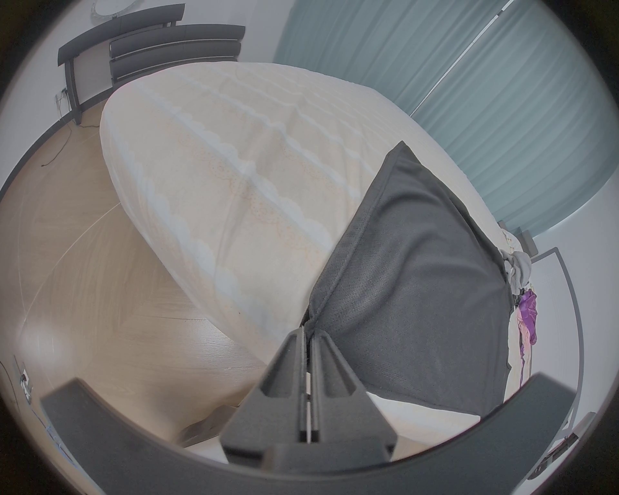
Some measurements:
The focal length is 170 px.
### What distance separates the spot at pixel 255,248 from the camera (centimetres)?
11.4 cm

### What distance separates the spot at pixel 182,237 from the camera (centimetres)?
10.5 cm

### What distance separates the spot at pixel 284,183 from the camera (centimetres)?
14.4 cm

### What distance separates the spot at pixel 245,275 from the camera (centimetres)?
10.7 cm

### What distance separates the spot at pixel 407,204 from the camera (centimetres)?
20.7 cm

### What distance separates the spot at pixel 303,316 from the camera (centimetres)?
10.8 cm

